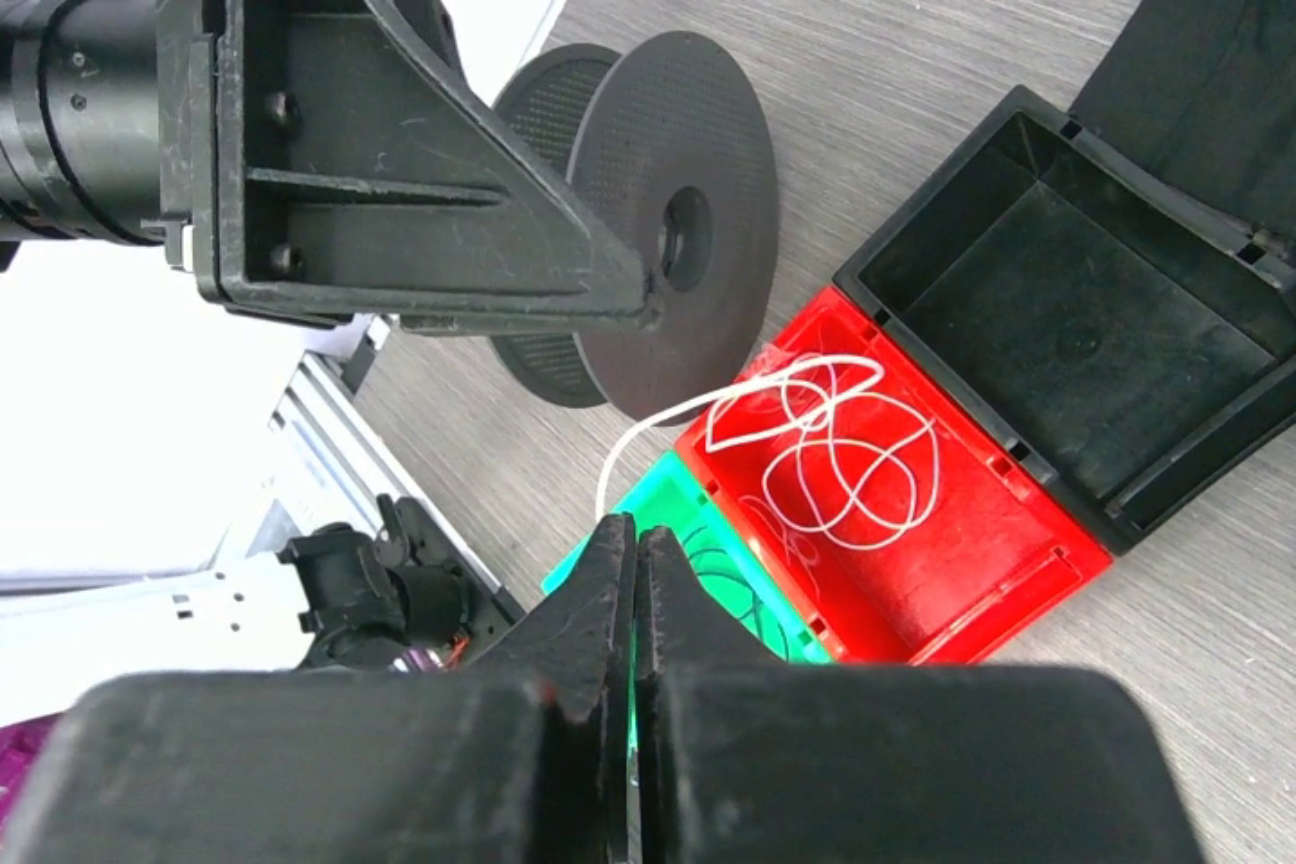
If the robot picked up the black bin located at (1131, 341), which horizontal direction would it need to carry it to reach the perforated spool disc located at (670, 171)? left
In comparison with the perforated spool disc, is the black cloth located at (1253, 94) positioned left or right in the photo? right
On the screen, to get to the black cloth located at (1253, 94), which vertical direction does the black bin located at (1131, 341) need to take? up
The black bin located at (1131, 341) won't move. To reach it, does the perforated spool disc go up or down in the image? down
